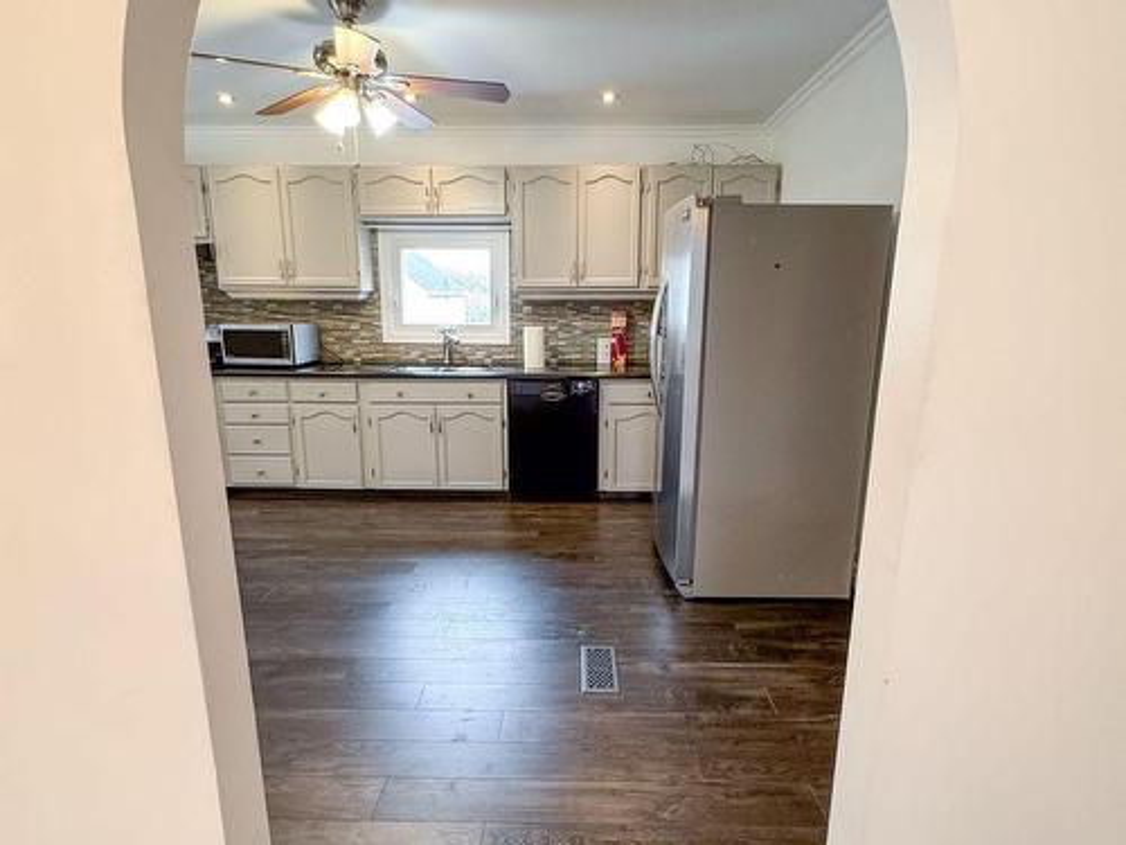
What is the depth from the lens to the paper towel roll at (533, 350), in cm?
406.2
